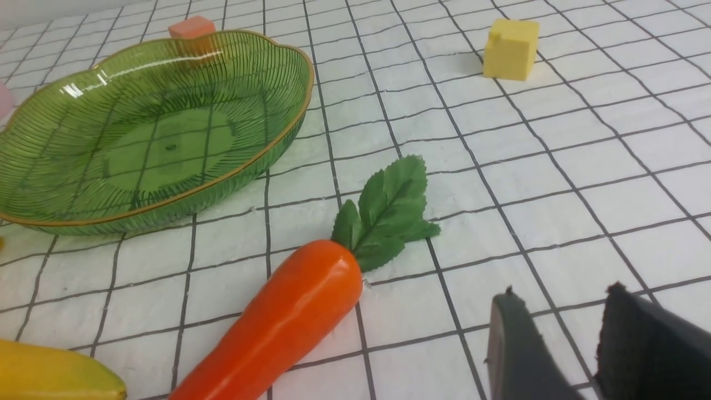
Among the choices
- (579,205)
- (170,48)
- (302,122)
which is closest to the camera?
(579,205)

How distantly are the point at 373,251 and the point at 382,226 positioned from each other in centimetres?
1.5

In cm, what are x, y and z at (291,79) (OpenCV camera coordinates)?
(-6.0, -10.4, 40.7)

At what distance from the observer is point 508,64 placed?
1.291 ft

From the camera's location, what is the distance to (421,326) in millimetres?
249

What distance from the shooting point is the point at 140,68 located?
17.71 inches

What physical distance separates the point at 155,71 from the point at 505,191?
32.8 cm

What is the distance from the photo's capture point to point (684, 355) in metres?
0.086

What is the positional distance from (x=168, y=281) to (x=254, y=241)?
0.054 metres

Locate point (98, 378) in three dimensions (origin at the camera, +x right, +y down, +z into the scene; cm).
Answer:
(-4.8, 3.0, 9.0)

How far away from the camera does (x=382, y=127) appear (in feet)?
1.239

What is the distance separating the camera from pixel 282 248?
302mm

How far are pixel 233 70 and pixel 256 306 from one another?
0.274 m

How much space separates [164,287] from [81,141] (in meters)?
0.362

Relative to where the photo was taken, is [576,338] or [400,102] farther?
[400,102]

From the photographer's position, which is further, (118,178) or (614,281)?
(118,178)

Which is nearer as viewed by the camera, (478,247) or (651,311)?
(651,311)

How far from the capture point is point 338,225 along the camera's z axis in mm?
268

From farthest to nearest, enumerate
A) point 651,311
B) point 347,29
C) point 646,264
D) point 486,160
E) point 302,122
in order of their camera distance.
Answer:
point 347,29 → point 302,122 → point 486,160 → point 646,264 → point 651,311

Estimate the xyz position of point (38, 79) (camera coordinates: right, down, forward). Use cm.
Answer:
(-34.9, -13.8, 53.7)

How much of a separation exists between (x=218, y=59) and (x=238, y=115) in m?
0.067

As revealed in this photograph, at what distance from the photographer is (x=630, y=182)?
29.9 cm

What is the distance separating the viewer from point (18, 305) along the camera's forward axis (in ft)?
0.979
